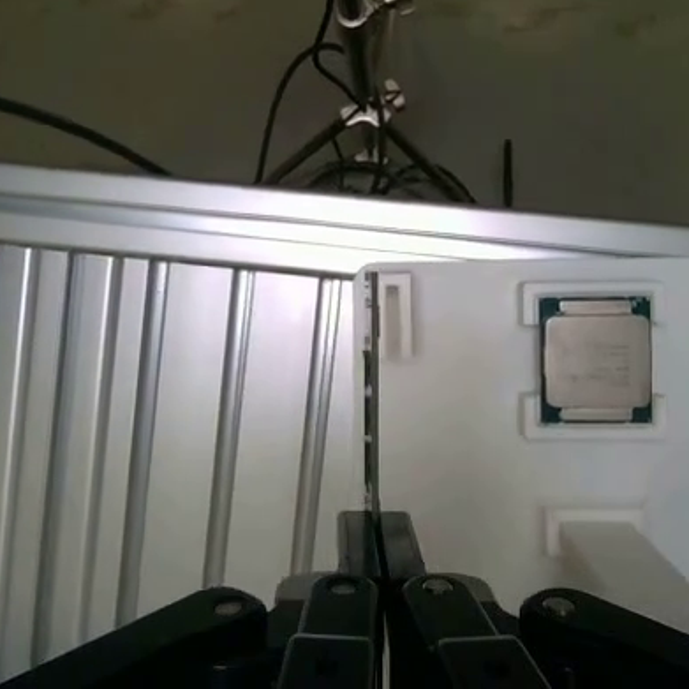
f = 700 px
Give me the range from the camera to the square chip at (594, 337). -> 28.4 centimeters
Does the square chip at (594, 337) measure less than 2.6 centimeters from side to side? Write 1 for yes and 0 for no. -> 0
